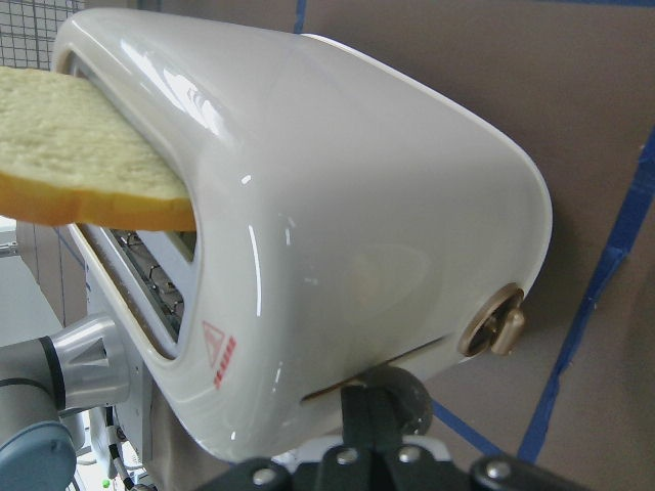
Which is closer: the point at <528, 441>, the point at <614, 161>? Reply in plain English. The point at <614, 161> is the nearer one.
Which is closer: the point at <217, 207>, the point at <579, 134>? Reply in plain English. The point at <217, 207> is the nearer one.
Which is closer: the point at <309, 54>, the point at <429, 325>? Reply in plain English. The point at <429, 325> is the nearer one.
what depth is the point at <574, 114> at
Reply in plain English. I'd estimate 213 millimetres.
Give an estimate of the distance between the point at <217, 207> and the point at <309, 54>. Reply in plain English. It's about 126 millimetres.
